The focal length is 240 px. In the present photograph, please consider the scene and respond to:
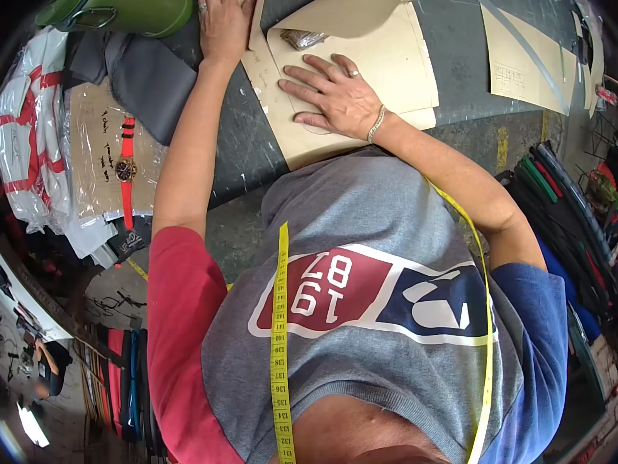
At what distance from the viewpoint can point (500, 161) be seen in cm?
147.5

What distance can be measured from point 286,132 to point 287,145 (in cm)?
2.4

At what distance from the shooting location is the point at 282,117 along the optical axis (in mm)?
358

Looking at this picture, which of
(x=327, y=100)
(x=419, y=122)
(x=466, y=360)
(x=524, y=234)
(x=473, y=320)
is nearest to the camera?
(x=466, y=360)

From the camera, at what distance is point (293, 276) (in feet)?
0.747

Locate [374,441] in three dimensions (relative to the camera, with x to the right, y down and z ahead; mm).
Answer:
(43, 144, 111)

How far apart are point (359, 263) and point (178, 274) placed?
0.608 ft

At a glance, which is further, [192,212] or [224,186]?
[224,186]

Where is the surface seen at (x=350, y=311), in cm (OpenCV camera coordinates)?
(3.6, 6.9, 19.6)

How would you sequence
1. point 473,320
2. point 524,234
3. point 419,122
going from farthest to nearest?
point 419,122 > point 524,234 > point 473,320

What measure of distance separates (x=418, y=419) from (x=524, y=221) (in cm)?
27.4

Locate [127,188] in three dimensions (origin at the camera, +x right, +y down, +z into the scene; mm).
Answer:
(-374, -94, 377)

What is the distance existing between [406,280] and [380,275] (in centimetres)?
2.9

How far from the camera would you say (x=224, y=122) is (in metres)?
0.353

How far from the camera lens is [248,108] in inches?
13.52

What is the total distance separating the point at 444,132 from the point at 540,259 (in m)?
1.456

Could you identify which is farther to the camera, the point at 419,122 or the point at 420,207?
the point at 419,122

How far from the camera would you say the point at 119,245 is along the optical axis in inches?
18.90

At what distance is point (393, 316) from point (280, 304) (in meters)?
0.093

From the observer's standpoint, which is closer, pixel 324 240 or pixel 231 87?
pixel 324 240

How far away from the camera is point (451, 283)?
198 mm

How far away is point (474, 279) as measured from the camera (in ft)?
0.658

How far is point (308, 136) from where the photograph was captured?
38.2 cm
